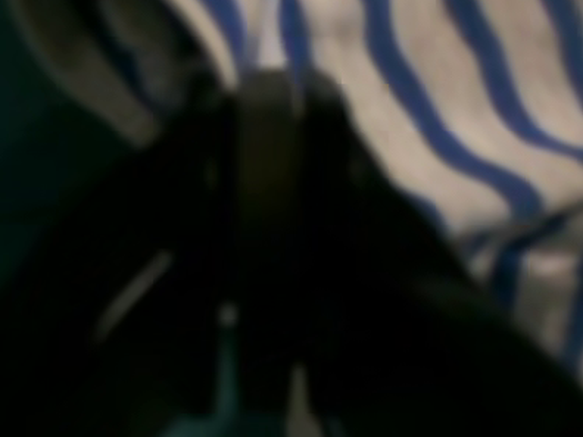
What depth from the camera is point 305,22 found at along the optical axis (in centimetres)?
14.4

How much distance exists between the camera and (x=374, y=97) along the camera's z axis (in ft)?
0.50

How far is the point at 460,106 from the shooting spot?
0.16 meters

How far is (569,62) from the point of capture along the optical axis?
0.16 metres

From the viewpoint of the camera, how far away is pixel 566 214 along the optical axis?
0.556 ft

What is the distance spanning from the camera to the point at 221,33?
0.376 ft

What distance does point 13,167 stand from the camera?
157 mm

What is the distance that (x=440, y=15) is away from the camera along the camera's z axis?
0.16 meters

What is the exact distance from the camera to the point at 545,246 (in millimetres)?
173
